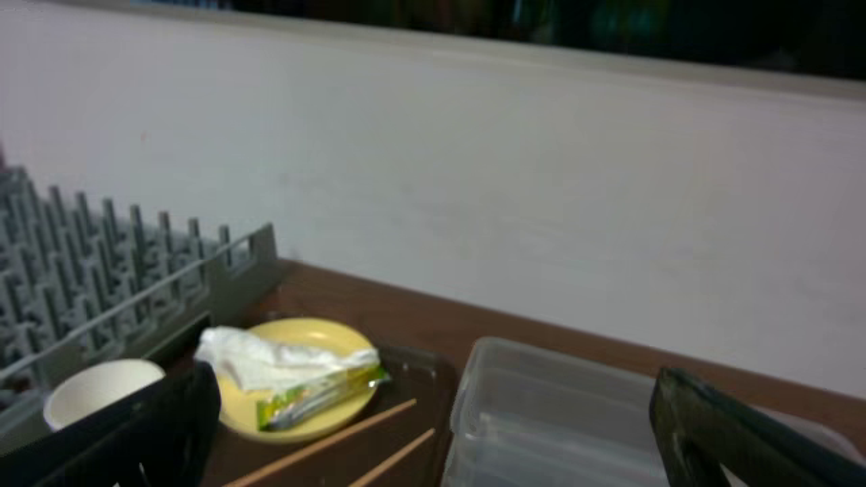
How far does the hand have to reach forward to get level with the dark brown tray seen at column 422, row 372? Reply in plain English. Ignoring sideways offset, the dark brown tray is ahead of the fingertips along the approach axis by 342mm.
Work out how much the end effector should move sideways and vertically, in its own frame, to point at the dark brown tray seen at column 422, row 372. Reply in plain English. The alignment correction needed for the dark brown tray seen at column 422, row 372 in the tool frame is 10mm left and 290mm down.
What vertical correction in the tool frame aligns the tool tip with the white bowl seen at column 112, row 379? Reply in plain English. The TCP, moving up or down in the end effector's frame to center on the white bowl seen at column 112, row 379, needs to go 179mm down.
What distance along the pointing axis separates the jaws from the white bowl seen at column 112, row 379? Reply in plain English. Depth-wise, along the approach, the white bowl lies in front of the fingers by 202mm.
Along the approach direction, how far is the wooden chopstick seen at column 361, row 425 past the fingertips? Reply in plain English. Ignoring sideways offset, the wooden chopstick seen at column 361, row 425 is ahead of the fingertips along the approach axis by 251mm.
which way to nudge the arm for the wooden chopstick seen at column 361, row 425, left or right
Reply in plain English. From the hand's current position, the wooden chopstick seen at column 361, row 425 is to the left.
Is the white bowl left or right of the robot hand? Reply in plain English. To bring the tool in line with the white bowl, nudge it left.
